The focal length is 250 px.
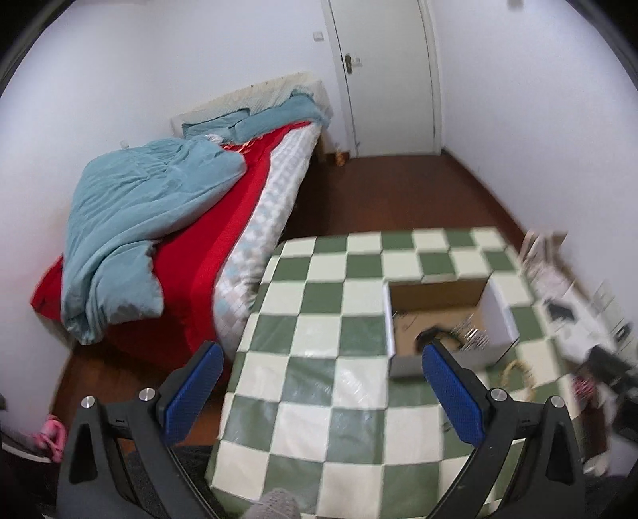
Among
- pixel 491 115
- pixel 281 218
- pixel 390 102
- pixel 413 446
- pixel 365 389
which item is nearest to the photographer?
pixel 413 446

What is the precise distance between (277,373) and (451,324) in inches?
11.33

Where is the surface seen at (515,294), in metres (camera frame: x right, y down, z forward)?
(0.371, 0.045, 0.357)

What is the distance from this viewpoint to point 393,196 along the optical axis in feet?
5.039

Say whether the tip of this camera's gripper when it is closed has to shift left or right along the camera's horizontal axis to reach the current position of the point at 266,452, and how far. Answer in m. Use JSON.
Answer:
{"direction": "left", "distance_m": 0.073}

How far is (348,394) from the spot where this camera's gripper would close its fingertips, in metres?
0.228

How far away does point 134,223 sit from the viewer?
51.2 cm

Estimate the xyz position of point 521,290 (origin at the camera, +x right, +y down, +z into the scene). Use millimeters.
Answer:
(392, 38, 359)

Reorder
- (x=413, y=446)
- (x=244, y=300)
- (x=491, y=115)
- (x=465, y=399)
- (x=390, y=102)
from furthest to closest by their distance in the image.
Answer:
(x=390, y=102), (x=491, y=115), (x=244, y=300), (x=413, y=446), (x=465, y=399)

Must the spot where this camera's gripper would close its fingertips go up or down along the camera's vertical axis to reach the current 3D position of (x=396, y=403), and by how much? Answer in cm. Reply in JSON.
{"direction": "down", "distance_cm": 14.4}

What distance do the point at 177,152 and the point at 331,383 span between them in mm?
1277

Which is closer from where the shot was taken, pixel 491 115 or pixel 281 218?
pixel 281 218

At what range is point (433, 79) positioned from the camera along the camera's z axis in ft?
4.981

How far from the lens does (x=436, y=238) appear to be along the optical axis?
50.7cm

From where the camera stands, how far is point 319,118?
5.469 ft

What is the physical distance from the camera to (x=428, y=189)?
1550mm

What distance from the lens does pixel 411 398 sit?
285mm

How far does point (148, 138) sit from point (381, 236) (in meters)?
2.807

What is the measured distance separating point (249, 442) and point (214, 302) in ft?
0.933

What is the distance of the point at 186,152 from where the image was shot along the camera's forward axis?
32.83 inches

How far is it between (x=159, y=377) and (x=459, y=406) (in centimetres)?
114.1

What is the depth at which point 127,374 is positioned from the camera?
33.01 inches

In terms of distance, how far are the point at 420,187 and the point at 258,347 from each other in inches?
63.82

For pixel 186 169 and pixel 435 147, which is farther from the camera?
pixel 435 147

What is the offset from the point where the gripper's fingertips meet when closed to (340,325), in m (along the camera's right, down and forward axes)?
(0.033, 0.056, 0.265)

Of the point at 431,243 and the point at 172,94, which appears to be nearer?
the point at 431,243

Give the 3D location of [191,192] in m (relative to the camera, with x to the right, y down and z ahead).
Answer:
(-0.416, -0.252, 0.679)
